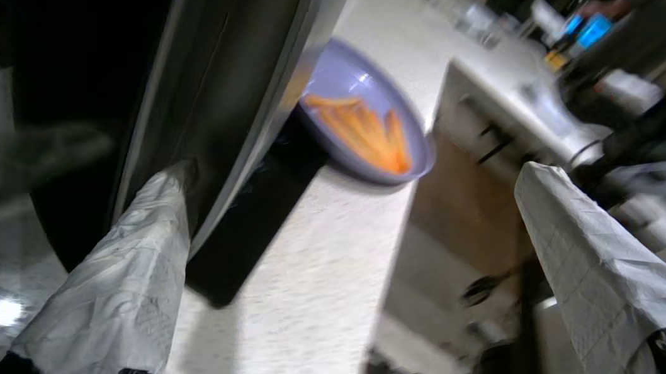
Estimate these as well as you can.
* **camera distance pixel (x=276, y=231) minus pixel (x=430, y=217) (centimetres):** -152
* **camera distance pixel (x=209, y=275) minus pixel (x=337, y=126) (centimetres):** -16
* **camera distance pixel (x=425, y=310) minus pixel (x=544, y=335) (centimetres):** 99
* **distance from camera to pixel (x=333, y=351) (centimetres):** 27
